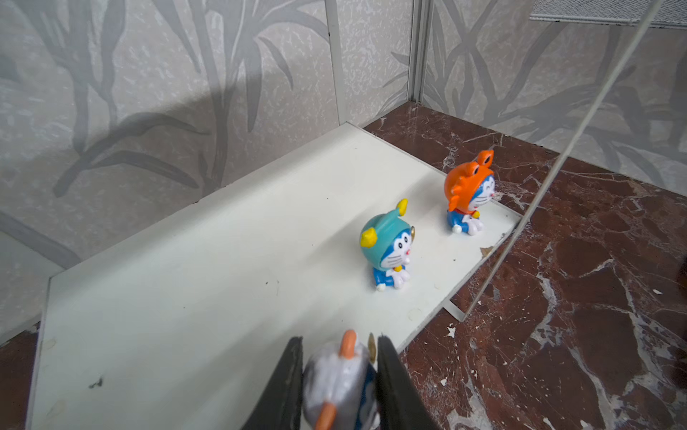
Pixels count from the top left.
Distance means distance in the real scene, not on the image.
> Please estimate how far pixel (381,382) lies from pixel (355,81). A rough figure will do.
About 60 cm
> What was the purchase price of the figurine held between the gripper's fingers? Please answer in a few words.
The photo cannot show that.
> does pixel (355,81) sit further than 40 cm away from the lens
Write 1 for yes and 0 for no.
1
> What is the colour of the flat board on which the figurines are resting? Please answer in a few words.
The board is white.
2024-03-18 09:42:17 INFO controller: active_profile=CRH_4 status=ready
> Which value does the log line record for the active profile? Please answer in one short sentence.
The active profile is recorded as CRH_4.
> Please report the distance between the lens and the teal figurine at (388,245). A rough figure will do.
About 12 cm
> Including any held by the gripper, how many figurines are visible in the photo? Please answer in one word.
Three
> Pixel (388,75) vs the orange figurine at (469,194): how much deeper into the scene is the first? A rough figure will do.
About 48 cm
